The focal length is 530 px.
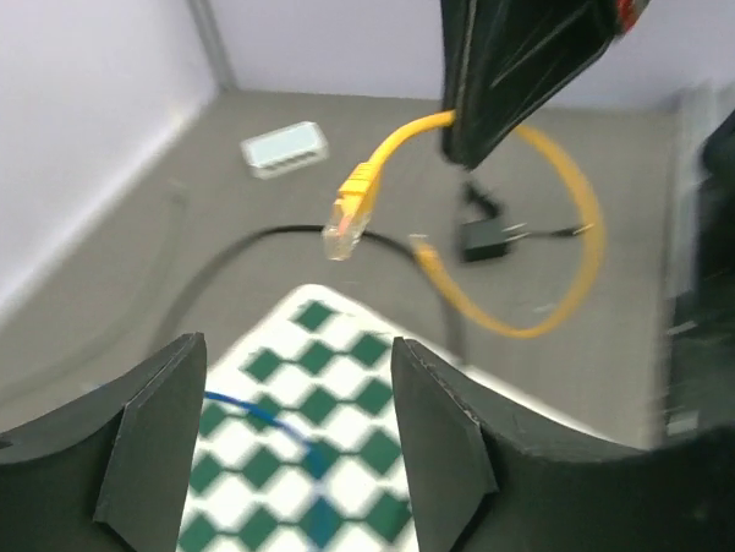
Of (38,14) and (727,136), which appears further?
(38,14)

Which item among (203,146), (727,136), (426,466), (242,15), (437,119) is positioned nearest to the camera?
(426,466)

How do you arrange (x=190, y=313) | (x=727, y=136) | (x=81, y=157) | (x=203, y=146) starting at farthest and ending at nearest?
(x=203, y=146) → (x=81, y=157) → (x=190, y=313) → (x=727, y=136)

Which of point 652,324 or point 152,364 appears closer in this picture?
point 152,364

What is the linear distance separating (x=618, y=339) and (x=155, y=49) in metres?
0.762

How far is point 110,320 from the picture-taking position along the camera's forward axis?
574 mm

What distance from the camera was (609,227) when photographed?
585mm

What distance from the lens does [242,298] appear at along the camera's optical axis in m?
0.573

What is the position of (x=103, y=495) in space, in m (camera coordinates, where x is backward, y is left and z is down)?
(-0.069, 0.037, 0.030)

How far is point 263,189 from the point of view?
0.705 meters

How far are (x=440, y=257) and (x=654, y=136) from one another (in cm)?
32.0

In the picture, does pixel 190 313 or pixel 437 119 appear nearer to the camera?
pixel 437 119

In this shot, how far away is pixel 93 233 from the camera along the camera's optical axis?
0.684 m

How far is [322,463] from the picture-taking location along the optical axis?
0.436 m

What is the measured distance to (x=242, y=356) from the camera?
0.519m

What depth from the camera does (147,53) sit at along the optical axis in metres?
0.793

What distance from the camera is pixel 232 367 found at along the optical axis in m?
0.511

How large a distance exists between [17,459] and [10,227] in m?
0.716

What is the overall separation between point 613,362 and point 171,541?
17.57 inches

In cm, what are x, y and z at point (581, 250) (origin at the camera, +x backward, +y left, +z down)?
(-56.7, -21.6, -2.6)

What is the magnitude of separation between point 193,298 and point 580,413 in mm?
402

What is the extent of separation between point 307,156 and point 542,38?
53.3cm

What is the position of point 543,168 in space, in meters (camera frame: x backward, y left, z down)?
(-0.662, -0.208, -0.129)
